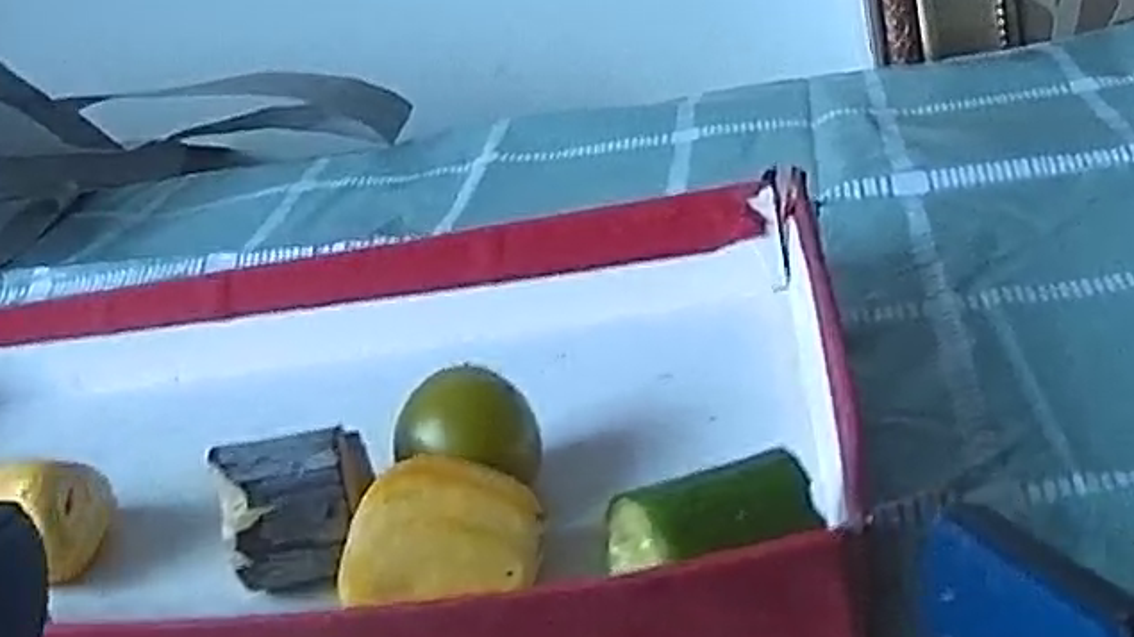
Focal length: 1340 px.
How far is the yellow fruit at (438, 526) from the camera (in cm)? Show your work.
Physical span: about 4.0 cm
Edge pixels: (348, 533), (542, 520)
Apparent span = sqrt((542 - 348)^2 + (533 - 520)^2) = 194 px
Depth = focal length * physical span / apparent span = 1340 * 4.0 / 194 = 27.6 cm
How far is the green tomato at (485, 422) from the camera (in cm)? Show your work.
Physical span: about 3.3 cm
Edge pixels: (402, 407), (539, 432)
Apparent span = sqrt((539 - 402)^2 + (432 - 407)^2) = 139 px
Depth = focal length * physical span / apparent span = 1340 * 3.3 / 139 = 31.8 cm
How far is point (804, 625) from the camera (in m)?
0.216
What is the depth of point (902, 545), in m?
0.265
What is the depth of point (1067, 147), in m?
0.469
